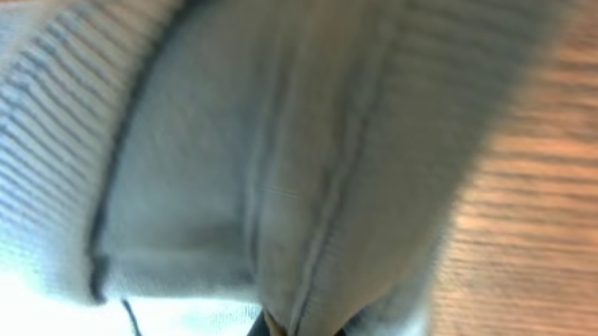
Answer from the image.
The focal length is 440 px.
In camera coordinates, the spot at pixel (68, 184) has a depth of 11.4 cm.
A string stretched from the spot at pixel (551, 79) to the spot at pixel (530, 172) would measure 2.0 cm.
Along the camera's viewing axis, the spot at pixel (530, 172) is 9.4 cm out.
